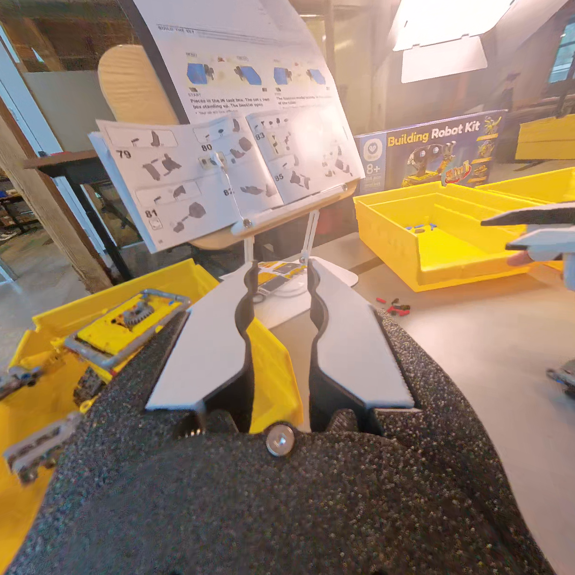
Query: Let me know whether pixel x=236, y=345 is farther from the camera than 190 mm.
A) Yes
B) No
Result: B)
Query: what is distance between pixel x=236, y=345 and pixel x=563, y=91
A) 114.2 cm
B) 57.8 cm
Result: A)
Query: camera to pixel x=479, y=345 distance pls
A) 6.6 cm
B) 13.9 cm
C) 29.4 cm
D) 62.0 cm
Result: C)
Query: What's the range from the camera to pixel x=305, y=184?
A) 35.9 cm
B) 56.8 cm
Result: A)
